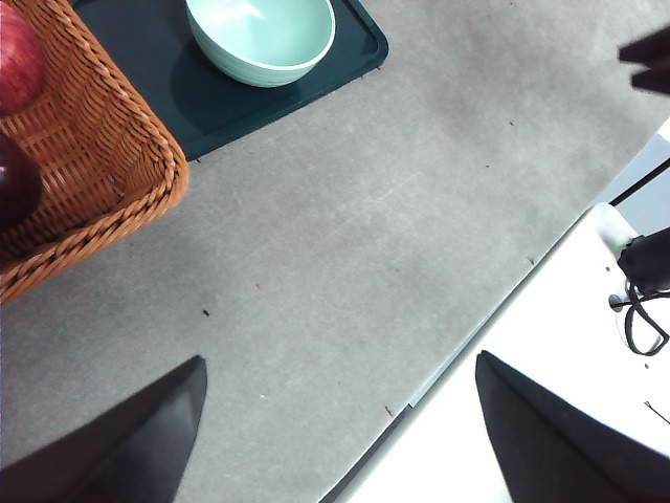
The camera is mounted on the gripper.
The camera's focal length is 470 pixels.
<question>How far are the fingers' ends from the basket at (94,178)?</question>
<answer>28.6 centimeters</answer>
